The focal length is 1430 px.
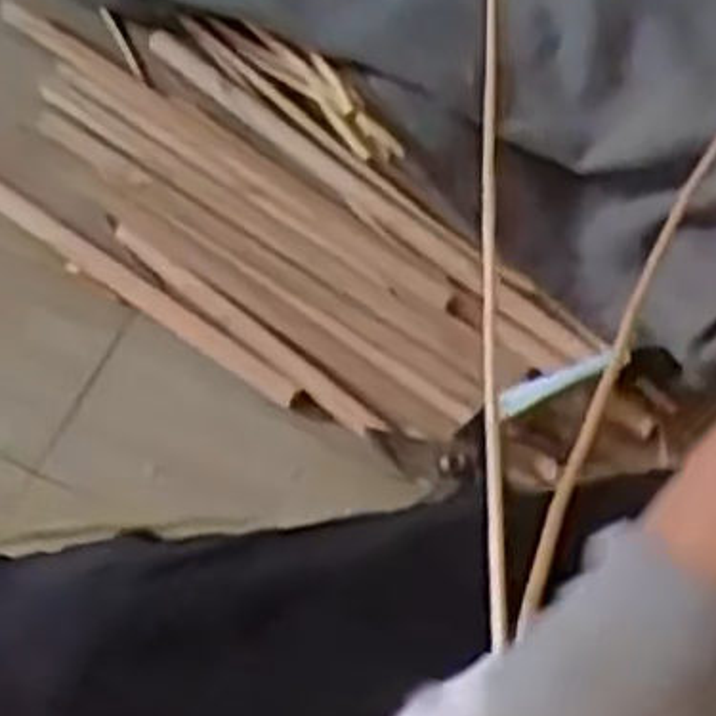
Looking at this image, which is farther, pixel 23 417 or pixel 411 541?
pixel 23 417

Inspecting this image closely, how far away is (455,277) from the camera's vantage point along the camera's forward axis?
0.857 meters

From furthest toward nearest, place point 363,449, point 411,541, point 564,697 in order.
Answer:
point 363,449 → point 411,541 → point 564,697

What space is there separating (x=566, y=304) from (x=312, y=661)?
1.484ft

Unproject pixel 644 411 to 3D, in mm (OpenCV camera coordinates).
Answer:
(164, 31, 812)

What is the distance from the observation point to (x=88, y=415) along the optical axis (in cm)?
84.1

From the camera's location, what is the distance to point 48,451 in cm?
82.9

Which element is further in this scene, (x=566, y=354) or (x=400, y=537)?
(x=566, y=354)

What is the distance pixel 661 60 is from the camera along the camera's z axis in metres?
0.821

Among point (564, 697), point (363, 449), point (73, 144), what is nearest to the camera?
point (564, 697)

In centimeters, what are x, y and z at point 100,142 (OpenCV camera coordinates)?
(-16.1, -13.6, 90.3)

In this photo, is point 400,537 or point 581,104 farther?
point 581,104

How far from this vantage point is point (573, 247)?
856mm

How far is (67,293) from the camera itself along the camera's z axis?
2.854 ft

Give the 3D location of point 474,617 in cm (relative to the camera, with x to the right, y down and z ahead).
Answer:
(3.6, 7.9, 43.8)

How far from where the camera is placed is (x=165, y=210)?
2.895 feet

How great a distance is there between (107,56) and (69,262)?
0.149 meters

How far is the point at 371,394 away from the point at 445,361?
4.7cm

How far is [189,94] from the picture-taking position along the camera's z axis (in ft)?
3.007

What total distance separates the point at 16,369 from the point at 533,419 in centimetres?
30.4

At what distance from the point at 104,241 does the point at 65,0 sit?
172 millimetres

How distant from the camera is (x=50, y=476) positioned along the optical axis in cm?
82.2

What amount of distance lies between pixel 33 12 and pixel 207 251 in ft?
0.685
